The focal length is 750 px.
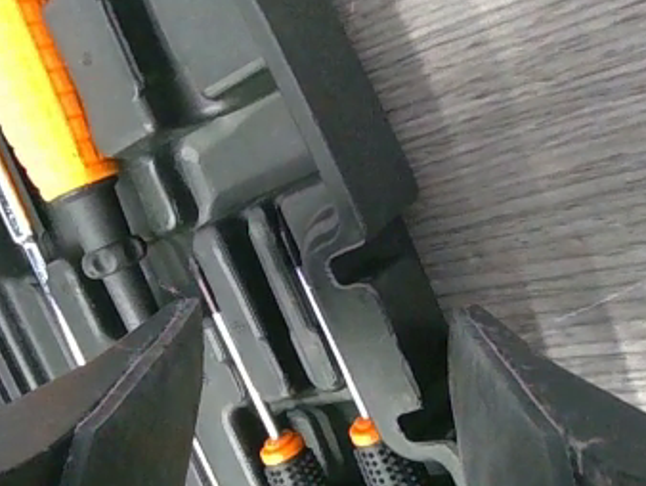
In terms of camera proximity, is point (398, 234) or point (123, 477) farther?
point (398, 234)

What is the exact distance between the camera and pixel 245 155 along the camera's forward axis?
0.155m

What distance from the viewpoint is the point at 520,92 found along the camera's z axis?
141 millimetres

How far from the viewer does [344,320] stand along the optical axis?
14.8 centimetres

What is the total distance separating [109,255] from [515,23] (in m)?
0.108

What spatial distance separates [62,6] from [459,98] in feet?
0.294

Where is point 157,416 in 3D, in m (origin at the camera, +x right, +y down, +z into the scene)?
(-0.024, 0.025, 0.111)

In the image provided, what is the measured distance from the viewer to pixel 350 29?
0.157 m

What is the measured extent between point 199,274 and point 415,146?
0.187 ft

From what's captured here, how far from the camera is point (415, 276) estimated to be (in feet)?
0.492

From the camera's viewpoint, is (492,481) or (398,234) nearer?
(492,481)

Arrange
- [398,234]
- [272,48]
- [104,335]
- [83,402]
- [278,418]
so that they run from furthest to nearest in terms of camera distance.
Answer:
[104,335]
[278,418]
[398,234]
[272,48]
[83,402]

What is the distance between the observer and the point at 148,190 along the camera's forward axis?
0.177m

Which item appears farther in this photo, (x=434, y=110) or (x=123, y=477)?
(x=434, y=110)

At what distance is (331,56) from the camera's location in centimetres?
13.7

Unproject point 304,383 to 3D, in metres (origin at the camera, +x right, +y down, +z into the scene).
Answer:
(-0.004, 0.031, 0.167)

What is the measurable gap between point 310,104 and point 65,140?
0.243 feet

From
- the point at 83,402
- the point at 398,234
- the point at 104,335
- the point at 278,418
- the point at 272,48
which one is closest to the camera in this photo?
the point at 83,402

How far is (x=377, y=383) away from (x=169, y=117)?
71 mm

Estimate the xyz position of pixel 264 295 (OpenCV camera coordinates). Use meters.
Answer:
(-0.013, 0.011, 0.165)

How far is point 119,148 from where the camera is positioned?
0.559 feet

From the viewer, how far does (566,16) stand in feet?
0.430

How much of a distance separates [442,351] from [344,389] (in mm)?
23
